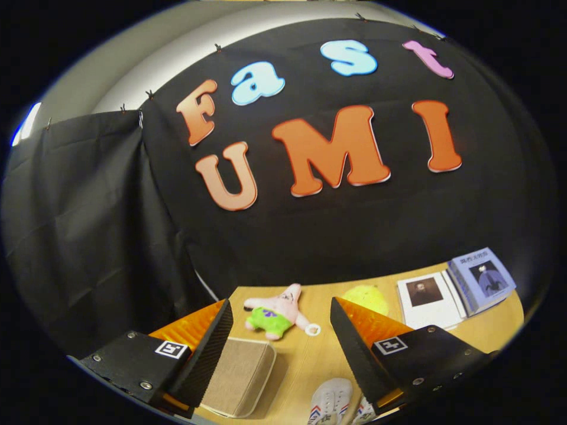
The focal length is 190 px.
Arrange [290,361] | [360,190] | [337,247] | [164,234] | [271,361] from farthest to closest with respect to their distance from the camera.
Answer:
[164,234] > [337,247] > [360,190] > [290,361] > [271,361]

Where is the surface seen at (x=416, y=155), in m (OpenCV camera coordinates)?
(0.434, -0.220, 0.501)

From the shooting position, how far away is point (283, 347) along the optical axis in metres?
0.43

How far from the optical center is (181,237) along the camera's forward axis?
0.97 meters

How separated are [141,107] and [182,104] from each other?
45.4 cm

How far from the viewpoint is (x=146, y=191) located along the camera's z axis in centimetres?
83.8

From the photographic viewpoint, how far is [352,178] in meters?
0.61

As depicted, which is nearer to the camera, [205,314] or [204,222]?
[205,314]

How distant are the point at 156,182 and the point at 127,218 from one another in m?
0.31

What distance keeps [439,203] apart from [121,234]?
51.87 inches

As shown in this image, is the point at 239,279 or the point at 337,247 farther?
the point at 239,279

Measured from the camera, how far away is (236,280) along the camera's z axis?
1.02m

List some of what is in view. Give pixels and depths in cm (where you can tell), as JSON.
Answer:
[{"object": "beige fabric storage box", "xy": [240, 375]}, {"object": "wooden table", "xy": [311, 360], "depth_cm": 35.4}, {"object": "white booklet", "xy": [426, 298], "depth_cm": 38.7}]

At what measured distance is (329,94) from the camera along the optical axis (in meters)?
0.52

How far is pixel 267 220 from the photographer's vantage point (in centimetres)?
79.6

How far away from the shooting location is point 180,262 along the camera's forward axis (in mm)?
908

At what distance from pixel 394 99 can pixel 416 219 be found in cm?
48.2

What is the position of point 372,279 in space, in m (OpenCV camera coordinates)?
(0.328, 0.278, 0.616)
